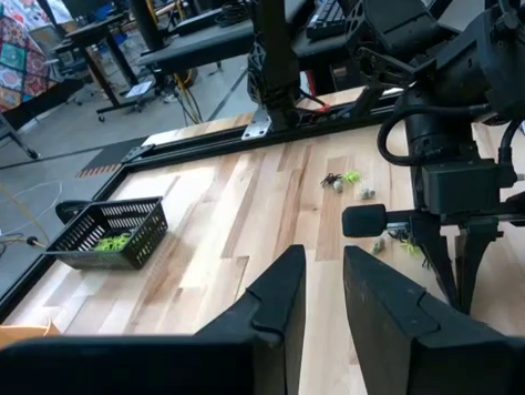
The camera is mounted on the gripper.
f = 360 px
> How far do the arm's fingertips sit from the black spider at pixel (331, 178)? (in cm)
42 cm
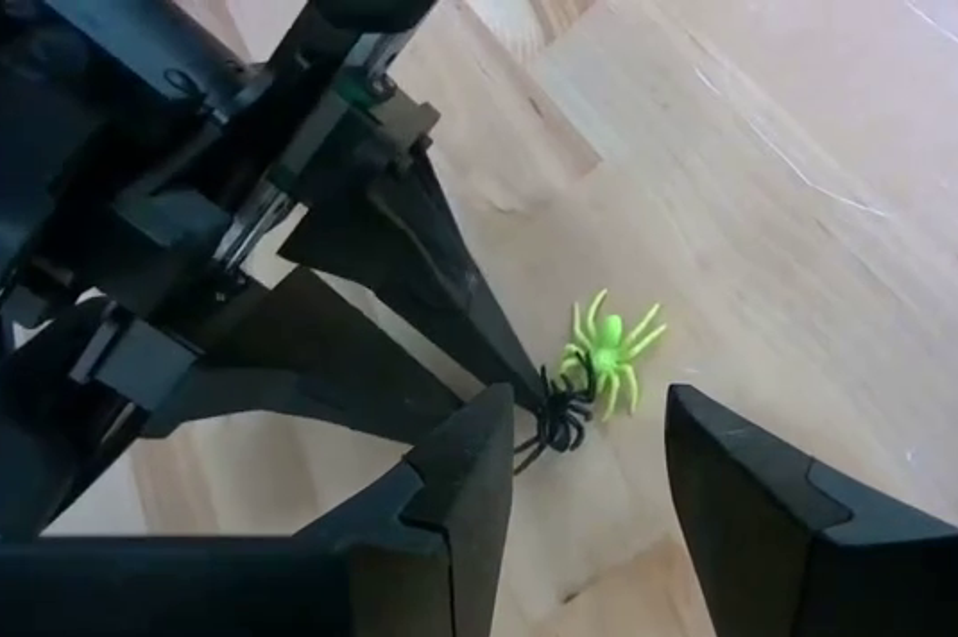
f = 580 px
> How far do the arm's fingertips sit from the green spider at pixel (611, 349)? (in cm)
5 cm
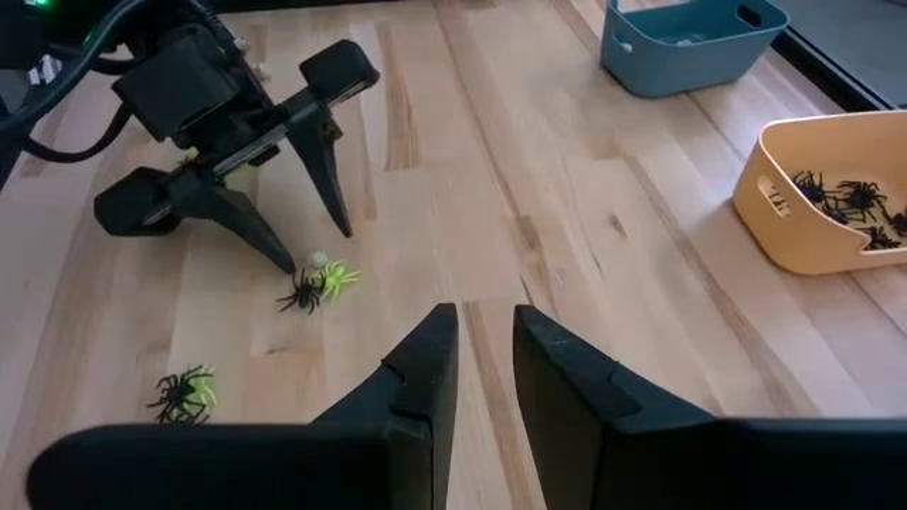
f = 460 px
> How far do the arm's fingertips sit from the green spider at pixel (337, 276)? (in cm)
21 cm
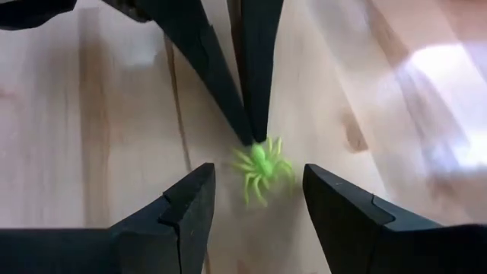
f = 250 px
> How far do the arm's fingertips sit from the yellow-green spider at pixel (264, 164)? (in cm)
1 cm
